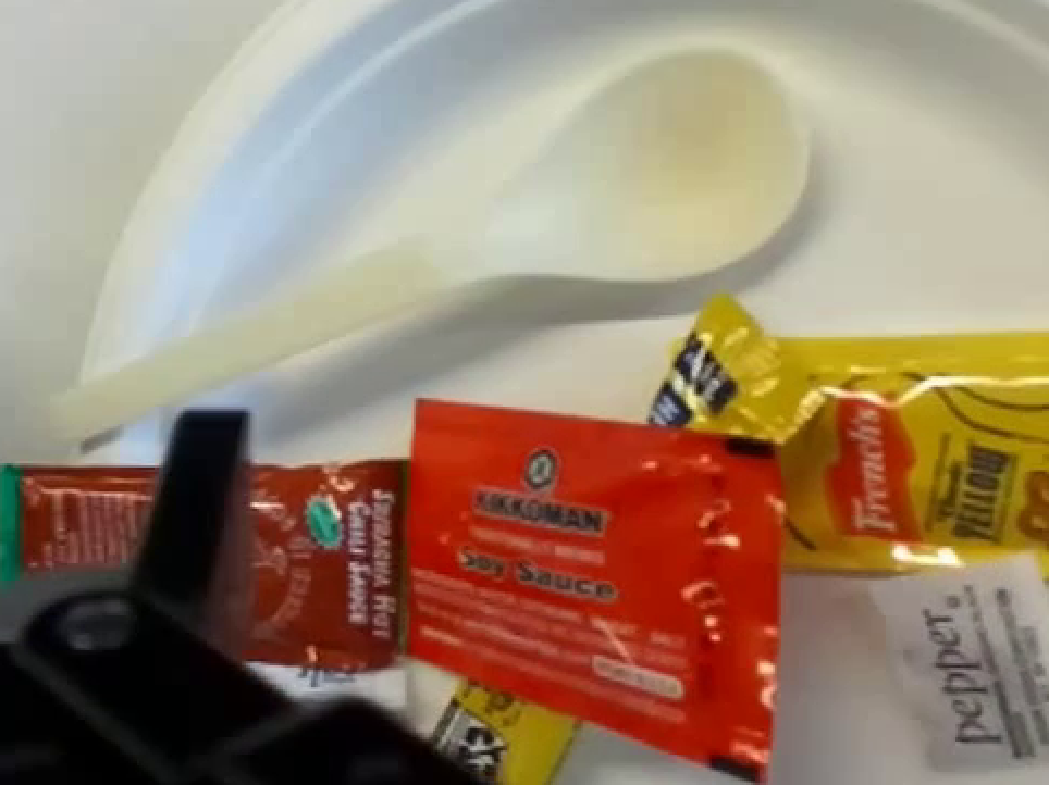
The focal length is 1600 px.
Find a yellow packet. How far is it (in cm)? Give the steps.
Pixel: (947, 466)
Edges: (983, 333), (991, 556)
Size in pixels = √((991 − 983)² + (556 − 333)²) = 223 px
True size ≈ 3.4 cm
Depth = focal length × true size ÷ size in pixels = 1600 × 3.4 ÷ 223 = 24.4 cm
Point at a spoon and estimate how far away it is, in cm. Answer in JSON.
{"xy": [658, 183], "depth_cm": 26.2}
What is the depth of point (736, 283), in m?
0.260
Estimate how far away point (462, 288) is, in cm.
26.6
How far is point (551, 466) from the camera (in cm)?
25.6
